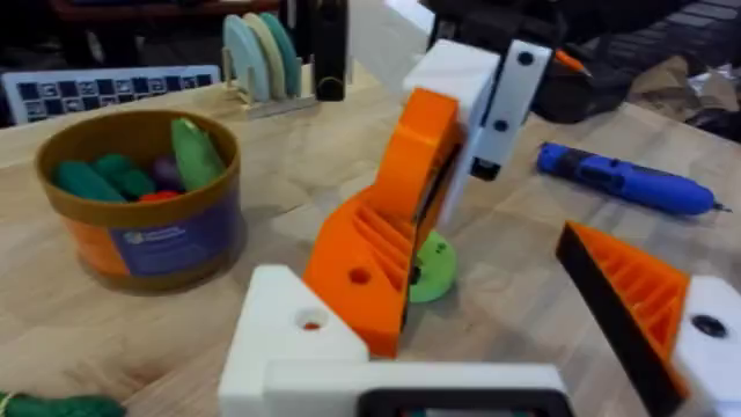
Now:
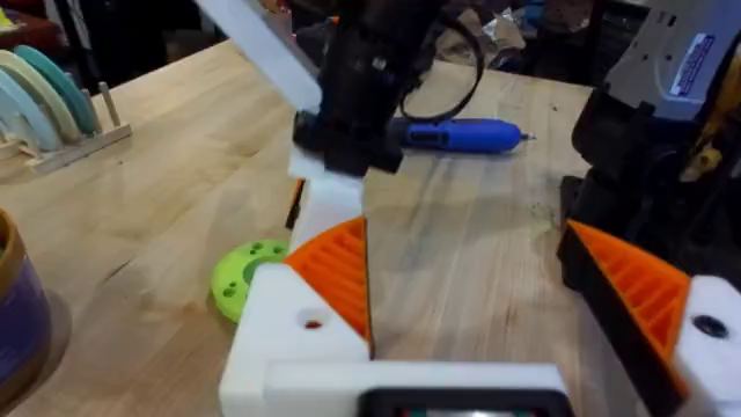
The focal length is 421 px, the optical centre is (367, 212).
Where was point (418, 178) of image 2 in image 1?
[577, 216]
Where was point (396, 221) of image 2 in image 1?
[543, 249]
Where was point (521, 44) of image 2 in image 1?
[733, 107]
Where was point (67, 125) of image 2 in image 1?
[278, 84]
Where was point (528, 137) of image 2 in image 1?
[722, 207]
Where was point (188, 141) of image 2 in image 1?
[364, 121]
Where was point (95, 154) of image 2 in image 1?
[290, 113]
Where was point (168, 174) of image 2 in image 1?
[343, 145]
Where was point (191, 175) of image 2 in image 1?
[361, 151]
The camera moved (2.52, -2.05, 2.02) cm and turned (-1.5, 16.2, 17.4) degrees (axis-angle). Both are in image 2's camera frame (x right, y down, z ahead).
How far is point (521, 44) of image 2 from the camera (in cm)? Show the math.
Match in image 1: (733, 107)
Lens distortion: small
Corrected for the turn = (733, 107) rotated by (1.5, -16.2, -17.4) degrees = (526, 40)
Disparity in x = 526 - 521 = 5 px, too small to triangulate
Depth ≈ 160.1 cm
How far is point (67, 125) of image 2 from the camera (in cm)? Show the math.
Match in image 1: (278, 84)
Lens distortion: small
Corrected for the turn = (278, 84) rotated by (1.5, -16.2, -17.4) degrees = (100, 112)
Disparity in x = 100 - 67 = 33 px
Pixels from centre = 100 - 367 = -267 px
Depth = (focal length × move right - pixels from centre × move ahead) / disparity = (421 × 2.52 - (-267) × 2.02) / 33 = (1060.92 - (-539.34)) / 33 = 1600.26 / 33 = 48.5 cm
